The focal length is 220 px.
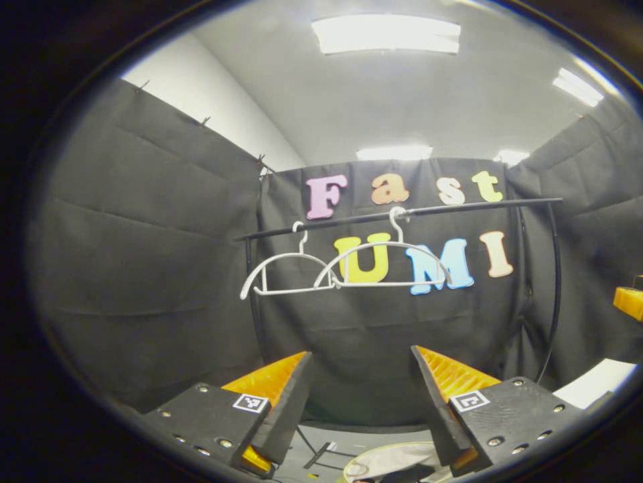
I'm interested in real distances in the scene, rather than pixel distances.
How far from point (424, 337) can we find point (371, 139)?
9.264ft

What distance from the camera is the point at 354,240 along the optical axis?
1253 millimetres

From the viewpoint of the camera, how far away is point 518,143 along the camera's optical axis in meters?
1.77

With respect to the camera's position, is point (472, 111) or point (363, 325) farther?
point (472, 111)

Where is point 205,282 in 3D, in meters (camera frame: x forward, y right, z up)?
(0.949, -0.591, -0.226)

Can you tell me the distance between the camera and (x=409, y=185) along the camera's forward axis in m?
1.28

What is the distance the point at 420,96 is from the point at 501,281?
228.4 centimetres

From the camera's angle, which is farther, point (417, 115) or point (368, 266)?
point (417, 115)

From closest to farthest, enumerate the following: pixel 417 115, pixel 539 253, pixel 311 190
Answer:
pixel 539 253 → pixel 311 190 → pixel 417 115

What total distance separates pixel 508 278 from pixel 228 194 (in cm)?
182.8

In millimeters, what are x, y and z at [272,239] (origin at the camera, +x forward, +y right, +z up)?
(1369, -322, 17)

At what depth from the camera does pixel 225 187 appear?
3.992 feet

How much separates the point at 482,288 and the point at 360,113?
8.168 ft

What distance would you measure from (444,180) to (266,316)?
153.7 cm

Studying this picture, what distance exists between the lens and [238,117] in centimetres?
164.7

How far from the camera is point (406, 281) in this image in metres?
1.11

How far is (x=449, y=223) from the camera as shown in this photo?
1.12 m

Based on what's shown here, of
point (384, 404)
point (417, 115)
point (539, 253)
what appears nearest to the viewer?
point (539, 253)

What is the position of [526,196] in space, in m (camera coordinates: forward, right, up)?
(0.841, 1.245, 0.335)

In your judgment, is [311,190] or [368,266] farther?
[311,190]

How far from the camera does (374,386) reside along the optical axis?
0.94 meters

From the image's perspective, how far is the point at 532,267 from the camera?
74.5cm

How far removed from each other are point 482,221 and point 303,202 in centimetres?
118.3
